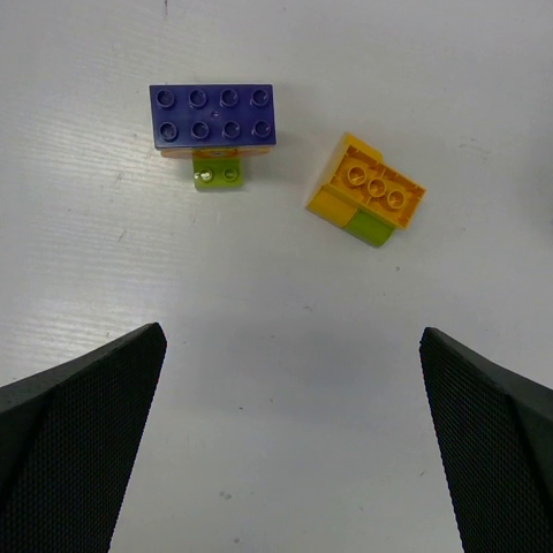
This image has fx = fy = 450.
Operator: If this image were split down the middle into two tiles, which tile would lack the orange-yellow brick near (370, 187), left or right?
Robot: Left.
Operator: If the blue-purple brick near (212, 115) and the orange-yellow brick near (370, 187) were packed into a tray keeping their left-to-right order from the photo, which end would the orange-yellow brick near (370, 187) go in, right or left?
Robot: Right.
Operator: Which direction in the camera image, left or right, would you advise sending the gripper so it ends up farther from the blue-purple brick near (212, 115)?
Robot: Right.
